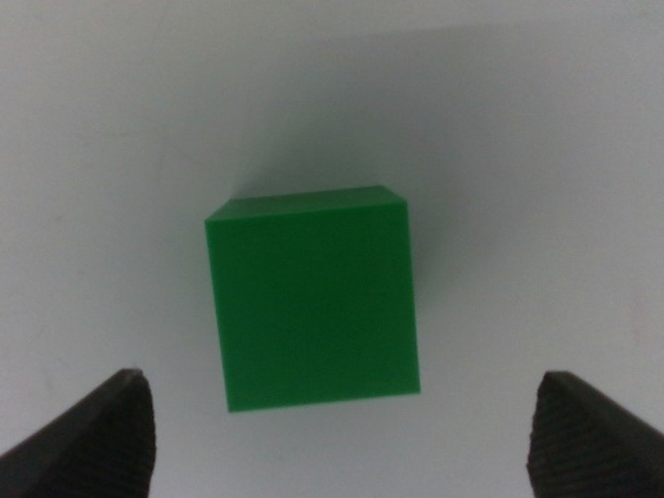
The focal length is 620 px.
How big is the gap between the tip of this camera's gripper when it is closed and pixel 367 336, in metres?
0.04

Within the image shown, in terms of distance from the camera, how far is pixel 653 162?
0.20m

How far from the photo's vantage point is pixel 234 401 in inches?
6.01

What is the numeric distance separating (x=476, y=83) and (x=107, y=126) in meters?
0.12

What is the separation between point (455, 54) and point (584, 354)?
10.7 cm

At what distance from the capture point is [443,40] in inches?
7.65

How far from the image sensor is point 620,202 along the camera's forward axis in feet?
0.68

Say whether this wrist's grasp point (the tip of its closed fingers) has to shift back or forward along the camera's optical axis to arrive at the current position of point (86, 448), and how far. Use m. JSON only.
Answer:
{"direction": "back", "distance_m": 0.033}

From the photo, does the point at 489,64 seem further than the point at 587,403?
Yes

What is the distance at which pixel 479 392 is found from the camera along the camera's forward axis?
0.21 metres

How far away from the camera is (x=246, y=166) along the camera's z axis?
0.20 meters

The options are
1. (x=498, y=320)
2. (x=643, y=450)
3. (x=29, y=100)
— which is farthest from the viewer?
(x=498, y=320)

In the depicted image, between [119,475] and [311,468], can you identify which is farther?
[311,468]

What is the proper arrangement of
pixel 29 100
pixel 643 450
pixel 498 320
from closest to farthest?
pixel 643 450 → pixel 29 100 → pixel 498 320

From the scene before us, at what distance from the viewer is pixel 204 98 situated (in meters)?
0.19

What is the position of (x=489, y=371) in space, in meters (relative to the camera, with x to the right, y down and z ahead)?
(0.052, 0.041, 0.211)

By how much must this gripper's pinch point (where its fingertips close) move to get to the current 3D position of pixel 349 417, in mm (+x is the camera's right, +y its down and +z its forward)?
(4, 24, 92)

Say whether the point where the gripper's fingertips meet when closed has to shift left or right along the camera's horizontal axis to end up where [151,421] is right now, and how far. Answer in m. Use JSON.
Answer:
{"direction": "left", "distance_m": 0.035}

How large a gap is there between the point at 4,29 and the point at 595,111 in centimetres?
18.2

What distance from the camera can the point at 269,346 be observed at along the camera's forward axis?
0.15 m

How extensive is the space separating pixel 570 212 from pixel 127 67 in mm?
146

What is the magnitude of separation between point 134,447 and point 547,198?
0.15 meters

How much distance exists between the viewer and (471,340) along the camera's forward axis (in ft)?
0.69

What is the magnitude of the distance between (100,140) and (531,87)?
0.441 feet

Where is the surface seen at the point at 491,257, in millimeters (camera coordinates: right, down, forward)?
(52, 3, 205)

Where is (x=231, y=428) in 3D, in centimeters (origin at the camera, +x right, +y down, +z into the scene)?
(-3.4, 6.0, 20.8)

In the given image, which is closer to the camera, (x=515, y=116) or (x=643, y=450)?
(x=643, y=450)
